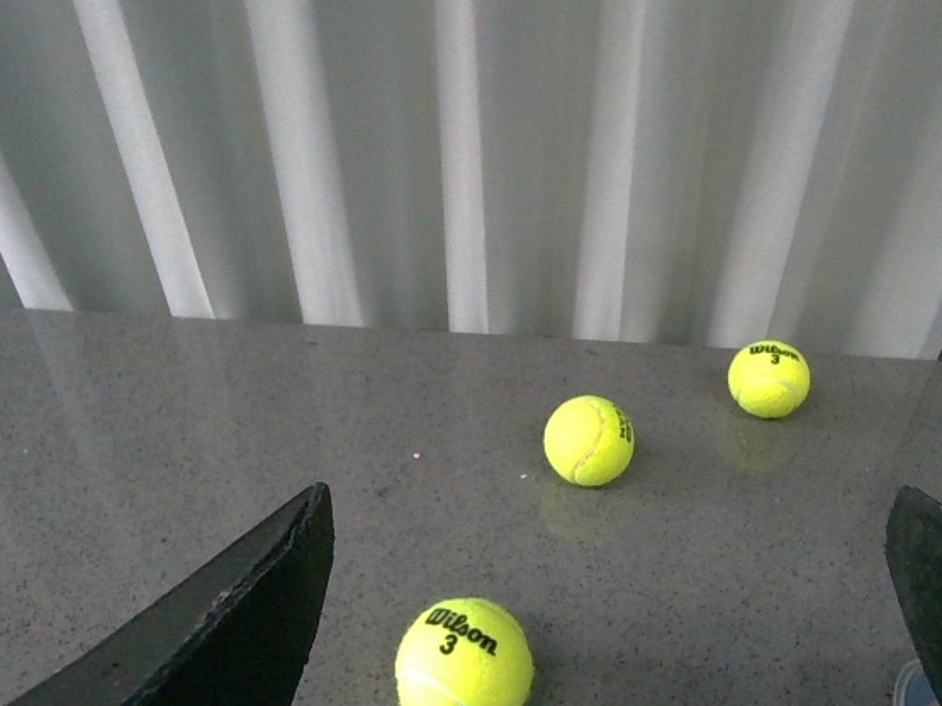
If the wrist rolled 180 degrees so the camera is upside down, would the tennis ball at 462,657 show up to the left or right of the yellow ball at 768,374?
Right
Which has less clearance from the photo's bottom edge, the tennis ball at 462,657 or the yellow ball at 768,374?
The tennis ball
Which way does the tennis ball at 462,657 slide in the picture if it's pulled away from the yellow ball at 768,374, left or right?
Left
